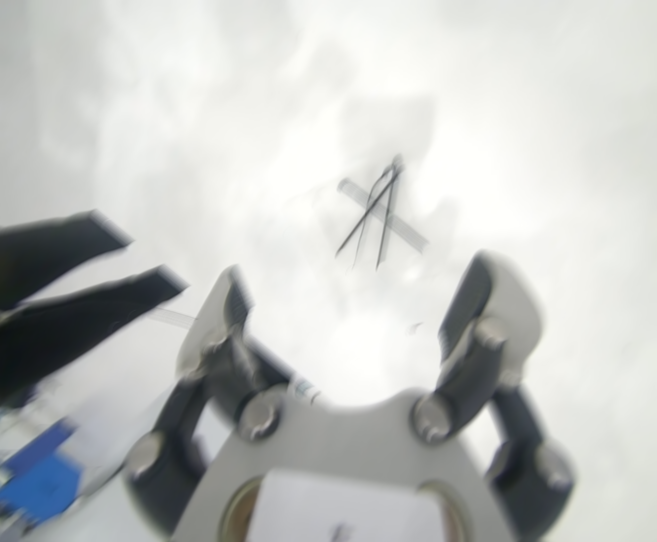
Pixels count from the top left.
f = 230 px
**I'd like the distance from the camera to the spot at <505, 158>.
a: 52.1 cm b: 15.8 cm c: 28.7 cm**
b

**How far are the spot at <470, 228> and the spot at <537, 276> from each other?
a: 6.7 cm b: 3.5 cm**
a

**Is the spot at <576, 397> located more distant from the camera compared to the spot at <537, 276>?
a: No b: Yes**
b

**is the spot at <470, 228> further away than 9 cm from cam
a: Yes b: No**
a

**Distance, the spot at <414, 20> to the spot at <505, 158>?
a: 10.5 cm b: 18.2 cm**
a

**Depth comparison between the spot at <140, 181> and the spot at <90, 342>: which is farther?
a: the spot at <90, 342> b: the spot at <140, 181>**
a

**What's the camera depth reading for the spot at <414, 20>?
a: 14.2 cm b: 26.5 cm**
a

